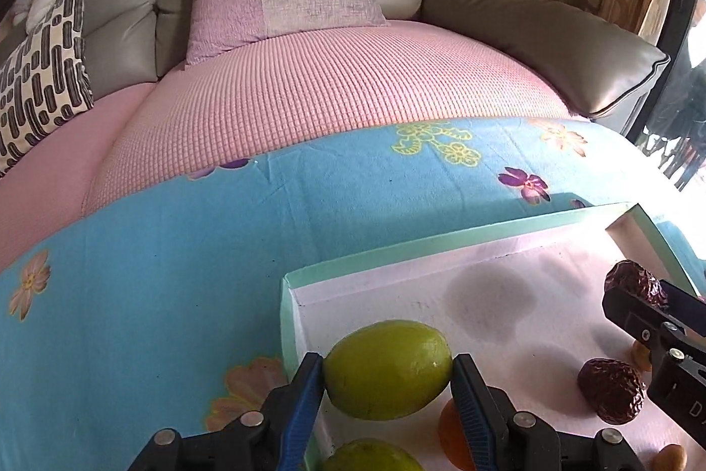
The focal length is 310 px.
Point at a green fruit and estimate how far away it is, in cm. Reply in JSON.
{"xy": [388, 370], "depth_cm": 10.1}
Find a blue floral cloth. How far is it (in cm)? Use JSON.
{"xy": [153, 266], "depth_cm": 17.2}
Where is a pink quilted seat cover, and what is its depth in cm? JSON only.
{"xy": [329, 90], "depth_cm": 29.9}
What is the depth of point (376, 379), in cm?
10.0
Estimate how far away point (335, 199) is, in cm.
20.9
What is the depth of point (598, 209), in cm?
18.7
